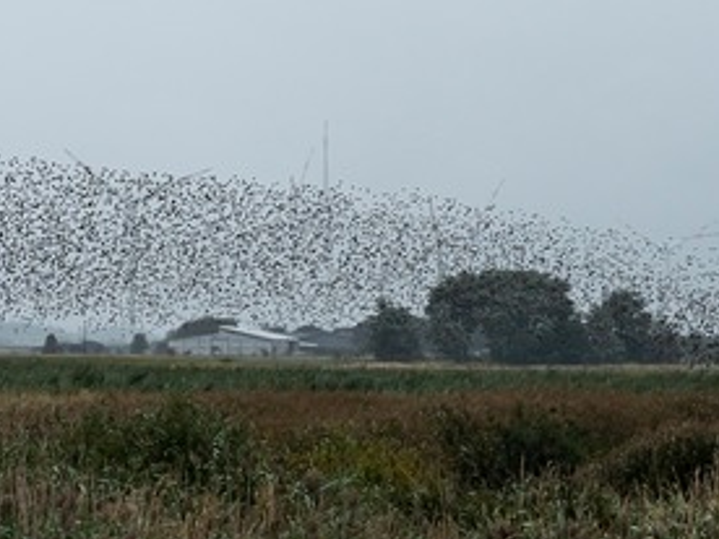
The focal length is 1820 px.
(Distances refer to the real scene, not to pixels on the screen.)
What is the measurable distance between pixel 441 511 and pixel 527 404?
12.6 meters

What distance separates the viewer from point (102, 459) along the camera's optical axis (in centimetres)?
2394

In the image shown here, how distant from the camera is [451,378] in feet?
237

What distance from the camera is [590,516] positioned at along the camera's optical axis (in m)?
19.1

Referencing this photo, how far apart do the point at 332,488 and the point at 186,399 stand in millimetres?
6622

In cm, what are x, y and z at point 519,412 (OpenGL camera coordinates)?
(289, -261, -3374)

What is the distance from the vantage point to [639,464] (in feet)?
93.3

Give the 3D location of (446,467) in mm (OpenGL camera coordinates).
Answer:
(1297, -2992, -27908)

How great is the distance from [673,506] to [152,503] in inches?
254

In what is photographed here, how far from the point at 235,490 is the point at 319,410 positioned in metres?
13.4

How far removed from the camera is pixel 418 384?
214ft

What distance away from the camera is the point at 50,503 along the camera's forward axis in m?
17.0

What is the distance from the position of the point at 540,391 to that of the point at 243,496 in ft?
67.8

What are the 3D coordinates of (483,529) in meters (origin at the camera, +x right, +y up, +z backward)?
(1.23, -2.63, -18.70)

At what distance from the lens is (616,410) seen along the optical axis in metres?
35.7

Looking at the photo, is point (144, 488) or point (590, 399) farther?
point (590, 399)

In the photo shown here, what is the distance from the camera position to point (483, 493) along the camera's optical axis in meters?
23.9

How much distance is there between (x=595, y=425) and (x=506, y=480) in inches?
187

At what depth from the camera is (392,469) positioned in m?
24.4
